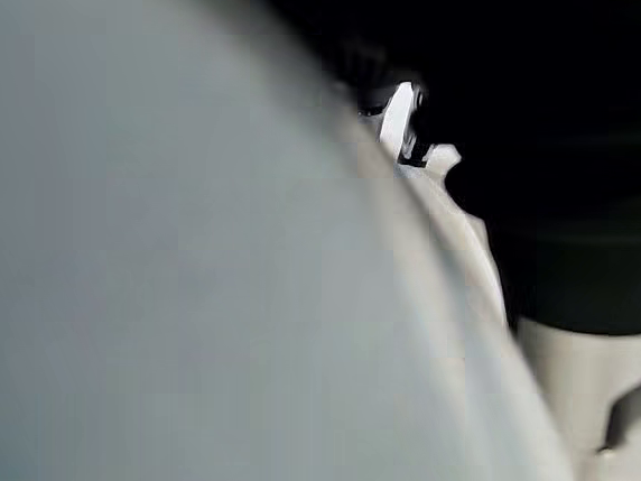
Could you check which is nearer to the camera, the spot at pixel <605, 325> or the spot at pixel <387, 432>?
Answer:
spot at pixel <387, 432>
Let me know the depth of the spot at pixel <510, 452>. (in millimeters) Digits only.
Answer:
138
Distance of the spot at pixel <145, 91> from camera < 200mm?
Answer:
yes
